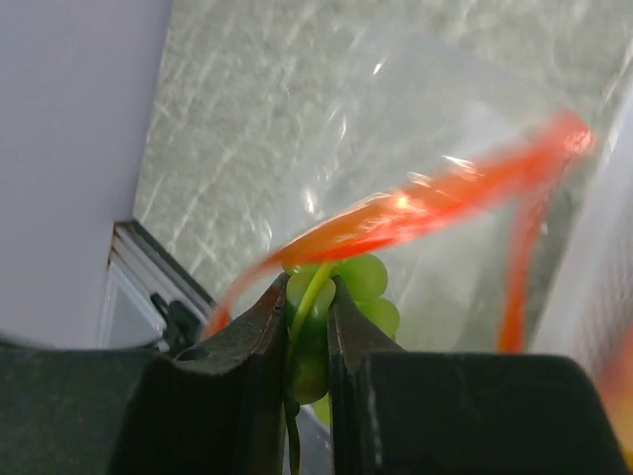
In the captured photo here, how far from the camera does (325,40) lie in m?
0.355

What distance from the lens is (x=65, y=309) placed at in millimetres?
643

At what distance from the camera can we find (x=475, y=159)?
281 millimetres

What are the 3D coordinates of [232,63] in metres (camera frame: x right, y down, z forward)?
(-0.103, -0.194, 0.437)

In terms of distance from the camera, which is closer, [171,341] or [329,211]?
[329,211]

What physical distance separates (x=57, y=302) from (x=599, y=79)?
74.8 cm

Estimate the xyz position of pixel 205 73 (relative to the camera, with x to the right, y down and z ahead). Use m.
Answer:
(-0.144, -0.197, 0.469)

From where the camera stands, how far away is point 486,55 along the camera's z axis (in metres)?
0.272

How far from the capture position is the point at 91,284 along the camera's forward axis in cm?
65.6

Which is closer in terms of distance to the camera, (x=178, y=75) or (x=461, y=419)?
(x=461, y=419)

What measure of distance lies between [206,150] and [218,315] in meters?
0.204

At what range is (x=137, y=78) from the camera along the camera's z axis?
1.794 ft

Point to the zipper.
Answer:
[415, 213]

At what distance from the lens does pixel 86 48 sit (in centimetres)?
48.8

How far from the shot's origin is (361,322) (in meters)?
0.097

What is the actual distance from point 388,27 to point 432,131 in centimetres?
9.7

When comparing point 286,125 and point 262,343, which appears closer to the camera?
point 262,343

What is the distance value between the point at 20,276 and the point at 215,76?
16.50 inches
